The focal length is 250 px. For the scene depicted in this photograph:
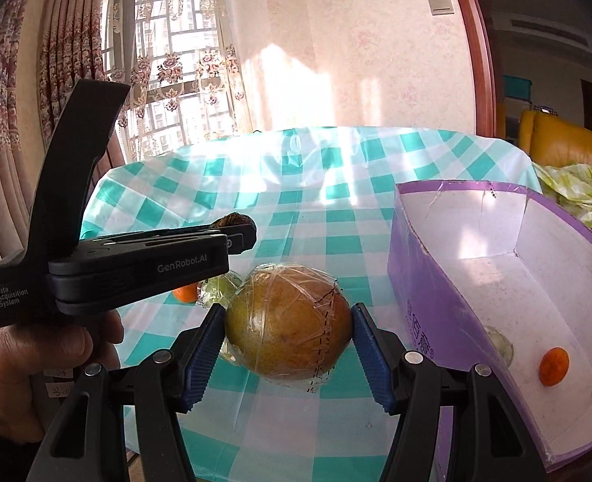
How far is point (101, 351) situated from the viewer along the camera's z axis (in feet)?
0.311

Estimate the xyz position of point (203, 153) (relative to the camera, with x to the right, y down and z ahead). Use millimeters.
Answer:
(-277, -265, 680)

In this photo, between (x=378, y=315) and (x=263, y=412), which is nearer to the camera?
(x=263, y=412)

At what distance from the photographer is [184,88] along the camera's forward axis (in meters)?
1.123

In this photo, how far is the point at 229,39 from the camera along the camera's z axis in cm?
107.3

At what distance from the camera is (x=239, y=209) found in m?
0.602

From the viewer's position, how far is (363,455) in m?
0.131

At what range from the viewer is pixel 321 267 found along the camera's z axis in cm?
35.4

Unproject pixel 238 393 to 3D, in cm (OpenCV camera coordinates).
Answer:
(-5.2, 14.0, 19.4)

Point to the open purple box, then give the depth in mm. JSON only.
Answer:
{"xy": [416, 285], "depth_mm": 181}

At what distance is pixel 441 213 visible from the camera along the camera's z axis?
0.971 ft

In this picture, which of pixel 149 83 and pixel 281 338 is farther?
pixel 149 83

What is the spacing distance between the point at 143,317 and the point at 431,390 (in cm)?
35.4

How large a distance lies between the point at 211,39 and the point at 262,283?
161.4cm

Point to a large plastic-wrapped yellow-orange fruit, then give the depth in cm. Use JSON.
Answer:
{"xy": [289, 328], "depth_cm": 9.6}

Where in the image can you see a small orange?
[554,366]

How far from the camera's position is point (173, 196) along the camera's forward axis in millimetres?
565

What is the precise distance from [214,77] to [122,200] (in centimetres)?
109.4

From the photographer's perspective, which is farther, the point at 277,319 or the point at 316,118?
the point at 316,118

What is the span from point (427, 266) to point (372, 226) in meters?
0.297
